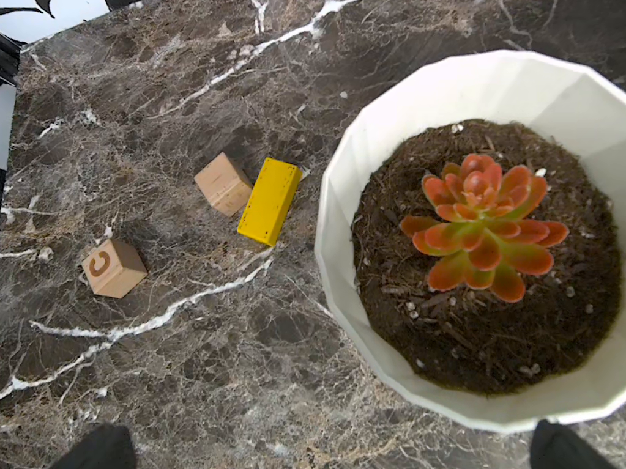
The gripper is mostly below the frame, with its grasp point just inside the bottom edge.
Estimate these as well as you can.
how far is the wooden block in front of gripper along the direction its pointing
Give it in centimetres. 19.6
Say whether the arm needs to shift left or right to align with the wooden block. left
